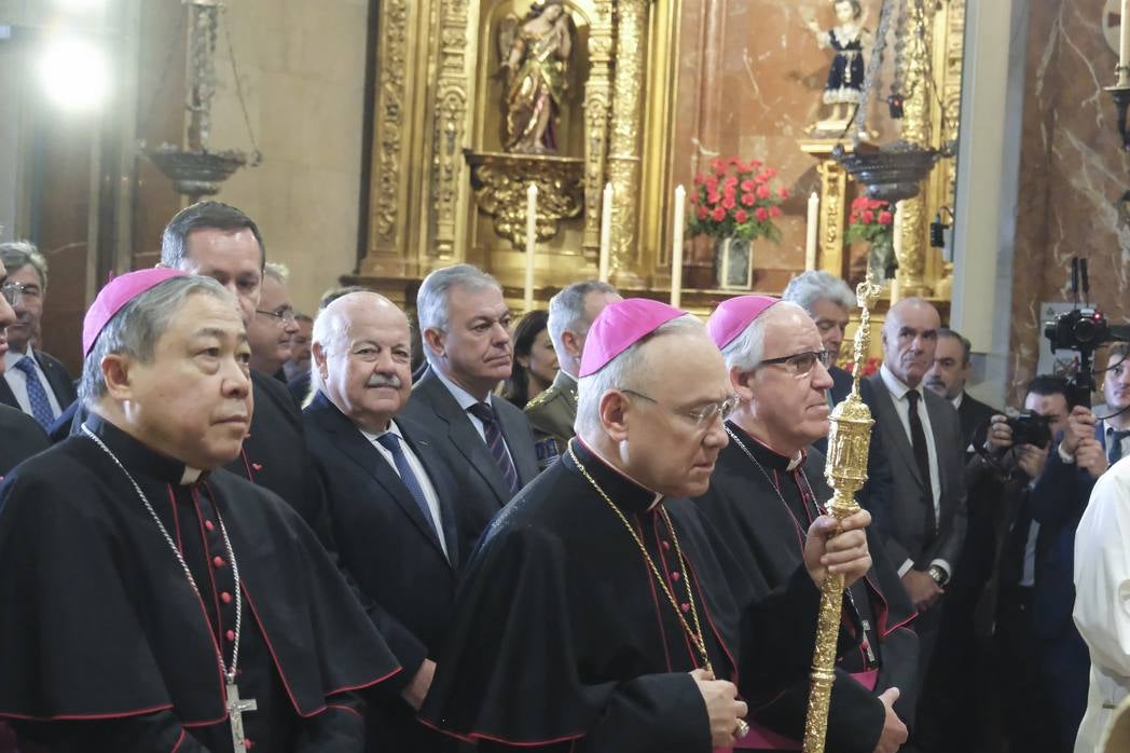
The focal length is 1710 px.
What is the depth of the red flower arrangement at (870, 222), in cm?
1067.2
